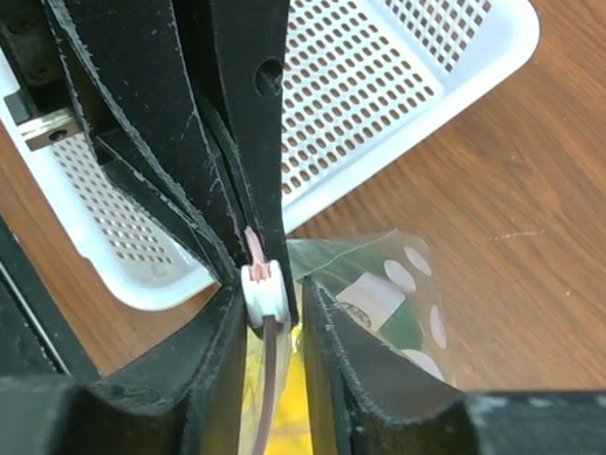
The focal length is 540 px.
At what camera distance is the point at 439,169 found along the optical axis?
460mm

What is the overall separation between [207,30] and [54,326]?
15.66 inches

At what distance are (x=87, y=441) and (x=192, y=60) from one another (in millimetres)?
109

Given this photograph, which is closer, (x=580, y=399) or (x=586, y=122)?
(x=580, y=399)

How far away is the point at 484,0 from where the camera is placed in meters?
0.390

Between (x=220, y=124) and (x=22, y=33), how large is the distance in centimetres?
4.8

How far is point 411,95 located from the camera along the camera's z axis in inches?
18.62

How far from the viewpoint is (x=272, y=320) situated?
0.483 ft

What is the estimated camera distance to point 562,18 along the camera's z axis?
19.32 inches

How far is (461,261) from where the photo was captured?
1.442ft

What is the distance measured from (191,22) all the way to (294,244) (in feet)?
1.095

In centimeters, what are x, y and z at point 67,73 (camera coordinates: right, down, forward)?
(-5.7, -3.8, 12.8)

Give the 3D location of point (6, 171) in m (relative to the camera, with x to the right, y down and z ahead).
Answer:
(-0.272, -0.051, 0.479)

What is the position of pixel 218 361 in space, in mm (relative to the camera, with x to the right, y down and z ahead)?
(-14, 22, 88)

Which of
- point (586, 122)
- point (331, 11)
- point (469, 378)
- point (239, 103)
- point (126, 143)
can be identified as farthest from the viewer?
point (331, 11)

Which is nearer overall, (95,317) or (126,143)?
(126,143)

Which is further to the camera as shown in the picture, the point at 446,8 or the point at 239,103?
the point at 446,8

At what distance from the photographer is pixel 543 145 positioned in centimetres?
46.1

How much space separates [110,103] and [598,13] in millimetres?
514

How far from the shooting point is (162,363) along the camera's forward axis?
3.35 inches

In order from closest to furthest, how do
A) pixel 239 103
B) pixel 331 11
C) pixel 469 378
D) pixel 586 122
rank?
pixel 239 103 → pixel 469 378 → pixel 586 122 → pixel 331 11

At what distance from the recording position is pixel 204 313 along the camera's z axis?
0.374 feet

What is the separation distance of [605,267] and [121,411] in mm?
468
